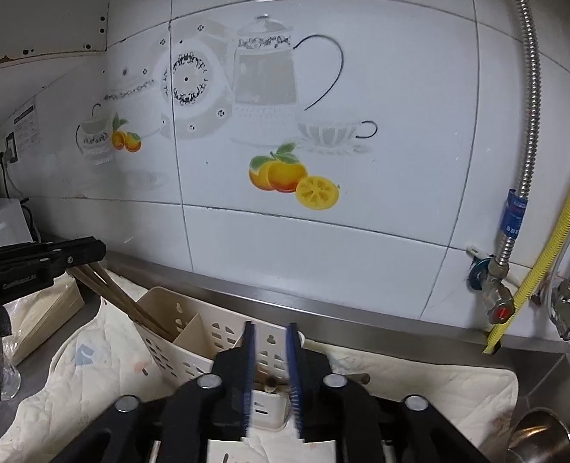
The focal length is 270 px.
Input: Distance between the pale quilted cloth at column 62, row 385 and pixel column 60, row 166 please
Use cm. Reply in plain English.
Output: Roughly 40.9cm.
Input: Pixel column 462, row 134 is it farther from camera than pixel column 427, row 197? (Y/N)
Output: N.
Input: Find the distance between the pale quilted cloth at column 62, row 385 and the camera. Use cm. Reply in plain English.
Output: About 26.2cm.
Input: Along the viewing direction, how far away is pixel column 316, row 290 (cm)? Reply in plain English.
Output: Pixel column 316, row 290 sits about 33.5cm away.
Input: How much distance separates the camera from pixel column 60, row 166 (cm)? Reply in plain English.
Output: About 38.6cm from the camera.
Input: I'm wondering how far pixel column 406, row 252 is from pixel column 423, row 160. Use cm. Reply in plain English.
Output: Approximately 10.4cm.
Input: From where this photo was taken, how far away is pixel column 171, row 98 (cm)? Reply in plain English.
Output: I'd say 27.6cm.
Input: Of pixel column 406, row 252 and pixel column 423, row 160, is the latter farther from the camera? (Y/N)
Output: N.
